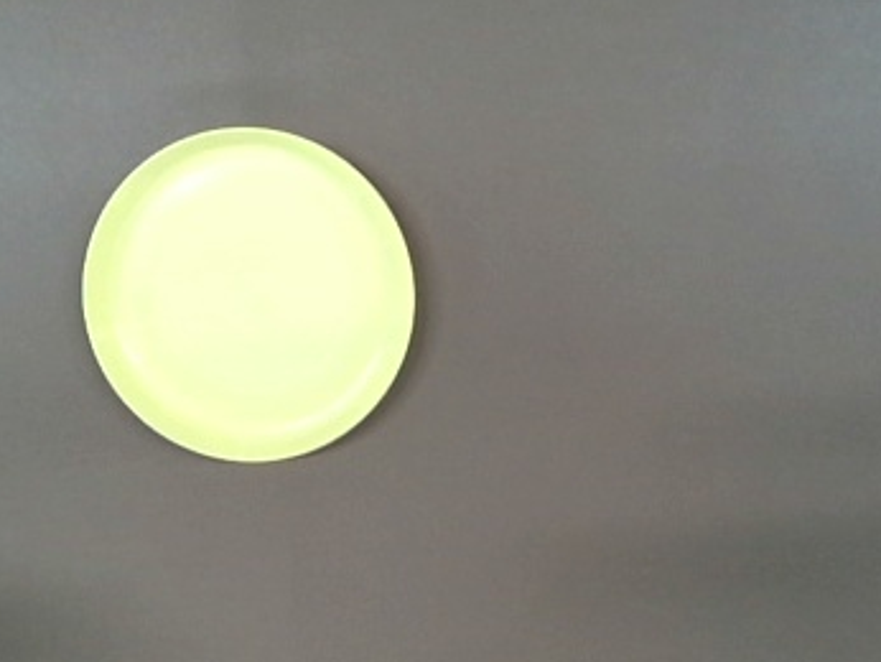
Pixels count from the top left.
### Can you tell how far the yellow plate is from the camera?
A: 56.2 cm
B: 28.2 cm
A

### Give your best guess for how wide the yellow plate is.
A: 18.7 cm
B: 8.5 cm
C: 40.9 cm
A

